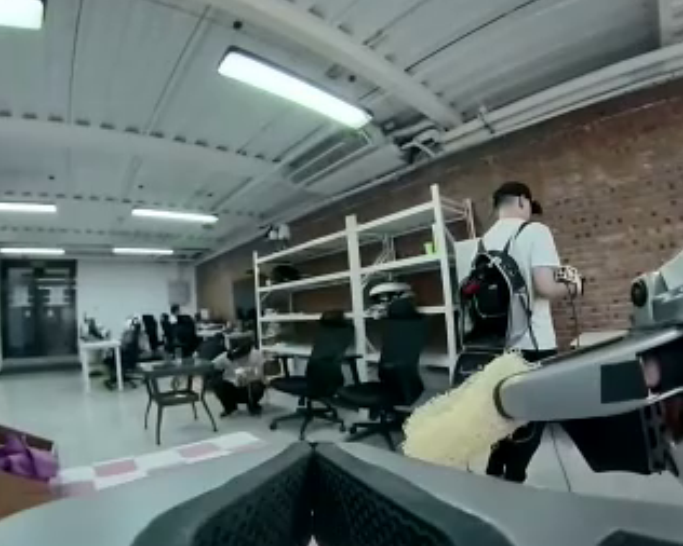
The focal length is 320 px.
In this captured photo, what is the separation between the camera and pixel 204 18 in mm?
1631

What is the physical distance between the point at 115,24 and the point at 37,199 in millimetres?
3699

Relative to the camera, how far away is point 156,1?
4.674 feet

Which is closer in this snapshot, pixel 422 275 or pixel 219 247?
pixel 422 275

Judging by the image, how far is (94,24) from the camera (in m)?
1.445

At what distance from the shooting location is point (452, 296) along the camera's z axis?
257.3cm

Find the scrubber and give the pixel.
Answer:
(463,421)

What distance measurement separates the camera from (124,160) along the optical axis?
320.5 centimetres

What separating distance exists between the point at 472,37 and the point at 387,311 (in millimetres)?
2302

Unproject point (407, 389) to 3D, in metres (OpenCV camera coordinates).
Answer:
(0.485, 0.841, 2.265)

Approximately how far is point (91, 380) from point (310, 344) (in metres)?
4.028

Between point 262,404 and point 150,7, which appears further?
point 262,404

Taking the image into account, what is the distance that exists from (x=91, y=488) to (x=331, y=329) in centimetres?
291.8

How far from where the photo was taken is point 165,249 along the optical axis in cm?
564.3

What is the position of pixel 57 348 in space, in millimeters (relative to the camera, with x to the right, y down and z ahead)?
(-5276, 1396, 4687)

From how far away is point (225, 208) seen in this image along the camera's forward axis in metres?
5.177

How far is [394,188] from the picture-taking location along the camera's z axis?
3.766 m

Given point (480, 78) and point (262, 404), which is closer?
point (480, 78)
